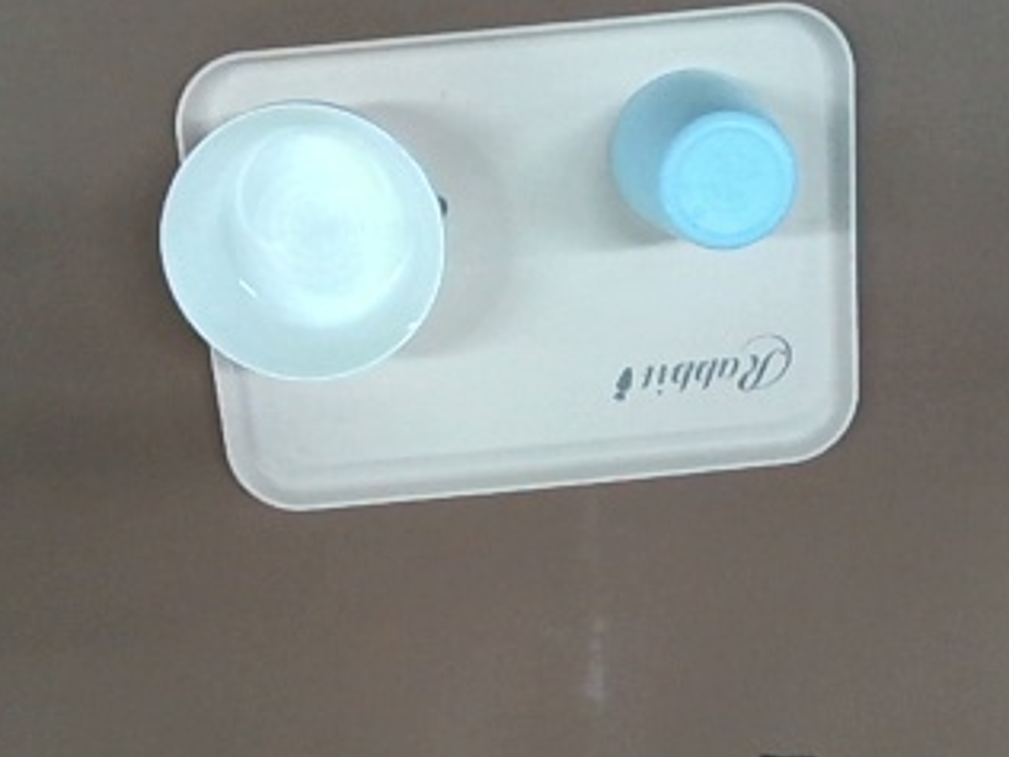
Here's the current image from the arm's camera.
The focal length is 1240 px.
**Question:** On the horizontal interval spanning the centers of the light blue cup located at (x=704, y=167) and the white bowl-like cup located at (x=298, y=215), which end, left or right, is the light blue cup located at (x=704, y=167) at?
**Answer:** right

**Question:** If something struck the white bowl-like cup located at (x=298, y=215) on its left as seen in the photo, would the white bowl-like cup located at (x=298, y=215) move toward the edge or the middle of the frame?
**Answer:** the middle

